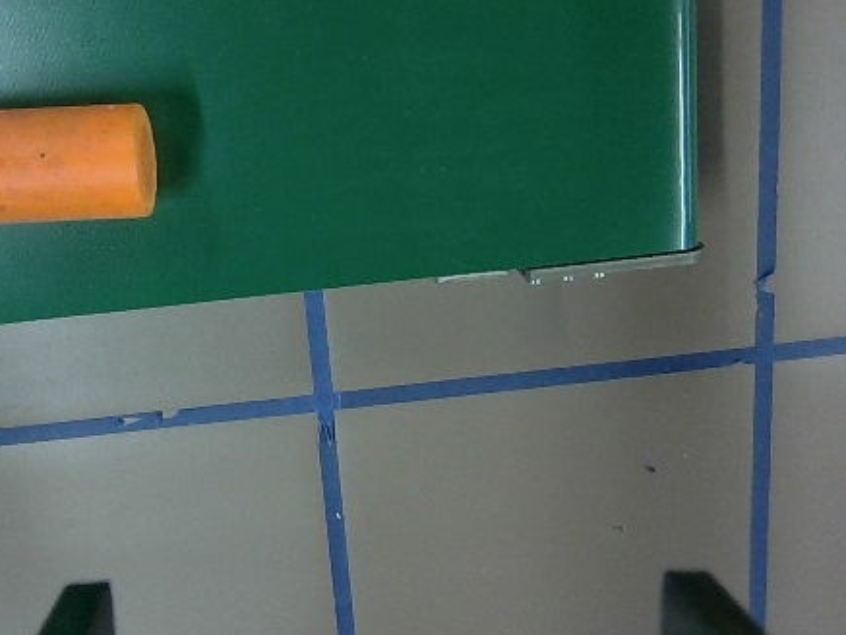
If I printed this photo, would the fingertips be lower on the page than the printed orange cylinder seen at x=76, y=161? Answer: Yes.
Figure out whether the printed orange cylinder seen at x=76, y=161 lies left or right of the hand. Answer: Confirmed: left.
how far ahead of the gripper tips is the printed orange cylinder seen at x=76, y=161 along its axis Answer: The printed orange cylinder seen at x=76, y=161 is 19.4 cm ahead.
